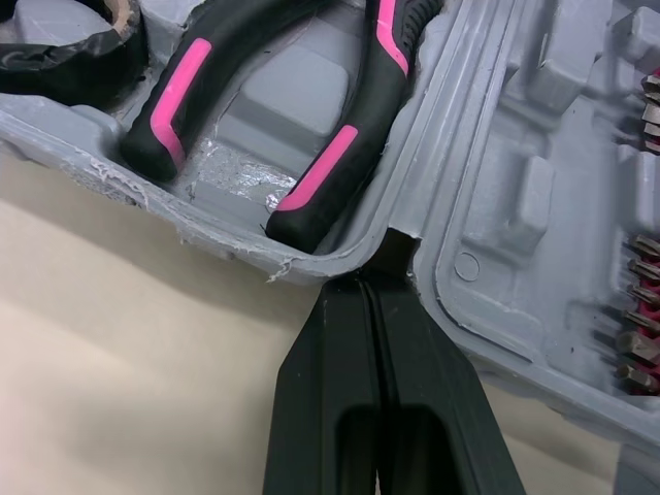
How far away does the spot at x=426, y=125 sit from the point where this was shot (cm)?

About 9.7 cm

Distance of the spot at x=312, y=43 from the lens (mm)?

About 117 mm

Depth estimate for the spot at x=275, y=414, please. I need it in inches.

About 2.3 in

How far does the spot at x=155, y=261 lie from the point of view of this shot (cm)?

About 9.5 cm

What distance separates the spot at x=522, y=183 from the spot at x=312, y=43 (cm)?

About 7.1 cm

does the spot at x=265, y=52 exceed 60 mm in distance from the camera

Yes

